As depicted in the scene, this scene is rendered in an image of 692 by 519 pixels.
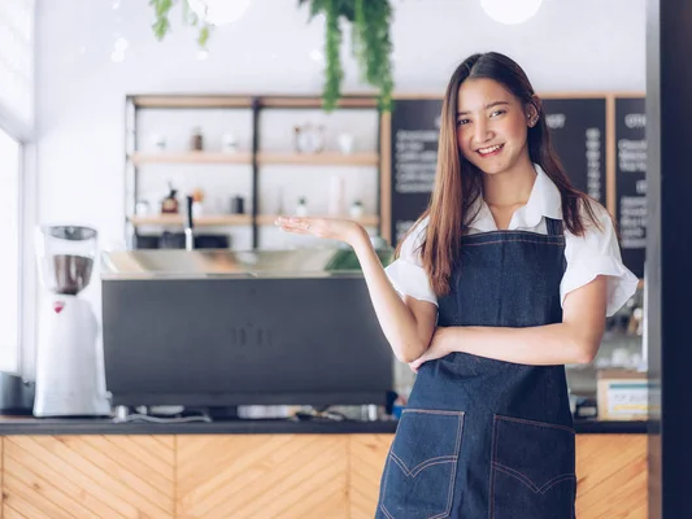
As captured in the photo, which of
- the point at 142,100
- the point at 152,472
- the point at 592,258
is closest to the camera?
the point at 592,258

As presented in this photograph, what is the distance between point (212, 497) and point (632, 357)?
10.1 feet

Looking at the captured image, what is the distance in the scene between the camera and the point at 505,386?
1422mm

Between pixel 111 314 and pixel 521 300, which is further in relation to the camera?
pixel 111 314

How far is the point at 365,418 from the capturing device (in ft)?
8.17

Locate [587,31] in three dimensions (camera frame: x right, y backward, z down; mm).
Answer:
(1303, -4870, -1229)

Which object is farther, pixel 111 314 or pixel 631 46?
pixel 631 46

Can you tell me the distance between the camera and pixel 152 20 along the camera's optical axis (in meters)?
4.88

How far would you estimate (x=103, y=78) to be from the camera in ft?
15.8

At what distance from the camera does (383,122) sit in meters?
4.71

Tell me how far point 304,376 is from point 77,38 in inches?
123

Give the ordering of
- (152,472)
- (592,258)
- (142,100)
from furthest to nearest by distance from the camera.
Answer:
(142,100) → (152,472) → (592,258)

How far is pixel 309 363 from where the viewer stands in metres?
2.46

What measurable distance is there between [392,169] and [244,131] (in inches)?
32.4

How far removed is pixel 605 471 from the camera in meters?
2.23

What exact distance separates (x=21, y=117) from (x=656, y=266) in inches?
146

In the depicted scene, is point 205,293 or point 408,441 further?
point 205,293

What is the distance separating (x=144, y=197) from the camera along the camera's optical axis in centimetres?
475

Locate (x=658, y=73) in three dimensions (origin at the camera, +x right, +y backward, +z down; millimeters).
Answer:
(559, -1613, -333)

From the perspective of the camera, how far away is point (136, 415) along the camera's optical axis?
2.37 metres

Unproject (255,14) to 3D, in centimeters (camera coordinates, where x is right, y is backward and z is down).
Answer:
(-49, -485, -132)

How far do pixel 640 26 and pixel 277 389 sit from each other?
11.1ft

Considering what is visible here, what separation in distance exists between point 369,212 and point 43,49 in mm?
1955
